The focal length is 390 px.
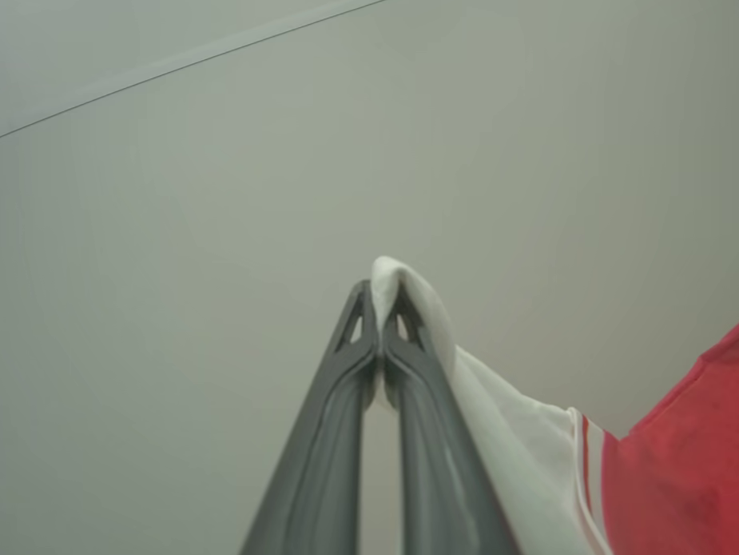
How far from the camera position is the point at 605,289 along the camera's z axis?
504mm

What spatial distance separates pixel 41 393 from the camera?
0.370 metres

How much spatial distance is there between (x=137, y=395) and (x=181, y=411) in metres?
0.047

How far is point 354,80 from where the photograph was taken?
0.479 meters

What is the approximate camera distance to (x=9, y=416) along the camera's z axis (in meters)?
0.365

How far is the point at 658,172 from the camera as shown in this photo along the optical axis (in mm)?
513

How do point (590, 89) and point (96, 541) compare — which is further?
point (590, 89)

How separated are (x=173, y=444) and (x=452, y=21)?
1.964ft

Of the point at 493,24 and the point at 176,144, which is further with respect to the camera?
the point at 493,24

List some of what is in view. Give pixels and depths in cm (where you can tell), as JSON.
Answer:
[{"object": "white sleeve", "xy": [491, 424]}, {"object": "pale wall", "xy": [172, 192], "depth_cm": 43.5}]

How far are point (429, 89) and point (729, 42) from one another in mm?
449

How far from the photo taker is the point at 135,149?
441 mm

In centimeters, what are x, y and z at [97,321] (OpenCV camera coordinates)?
(-28.1, 4.5, 39.4)

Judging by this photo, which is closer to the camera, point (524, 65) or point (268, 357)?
point (268, 357)

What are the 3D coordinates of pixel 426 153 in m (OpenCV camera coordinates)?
(0.071, -0.154, 0.478)

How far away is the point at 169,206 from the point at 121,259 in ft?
0.252

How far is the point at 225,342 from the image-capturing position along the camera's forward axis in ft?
1.388

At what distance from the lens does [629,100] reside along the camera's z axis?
50.7cm
